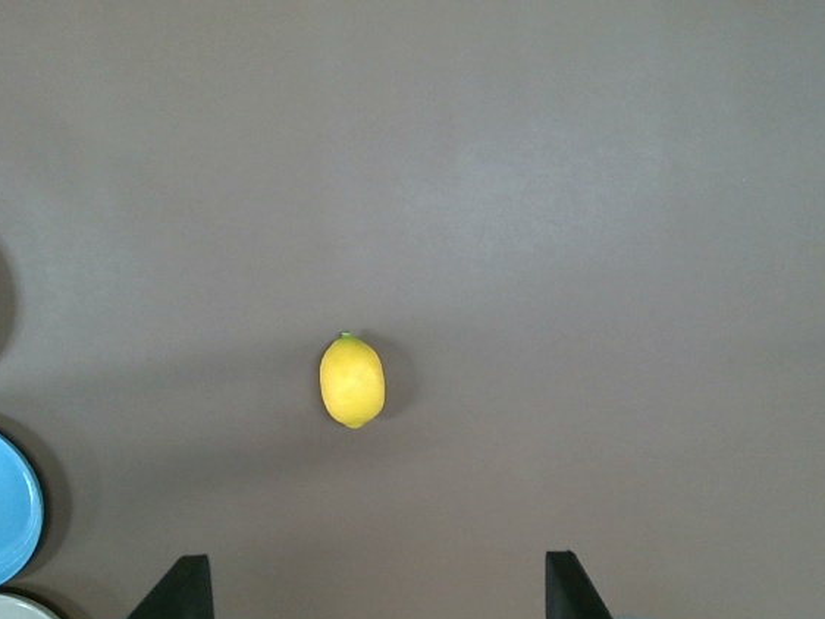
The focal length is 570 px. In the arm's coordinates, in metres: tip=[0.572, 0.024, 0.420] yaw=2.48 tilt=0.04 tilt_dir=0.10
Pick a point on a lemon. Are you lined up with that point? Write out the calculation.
Lemon: at (350, 367)
Spot straight below the gripper: (415, 352)
Offset right in the picture ≈ -0.060 m
Offset up in the picture ≈ -0.006 m
Picture right, in the arm's axes = (cos(yaw), sin(yaw)) = (cos(2.48), sin(2.48)) = (-0.789, 0.614)
Picture up, in the arm's axes = (-sin(yaw), cos(yaw)) = (-0.614, -0.789)
Move = offset right × picture right + offset up × picture up = -0.060 × (-0.789, 0.614) + (-0.006) × (-0.614, -0.789) = (0.051, -0.032) m
Target = tip + move = (0.572, 0.024) + (0.051, -0.032) = (0.623, -0.008) m
Distance to move = √(0.051² + (-0.032)²) = 0.060 m
Lined up (within 0.02 m)? 0.060 ≥ 0.02, so no
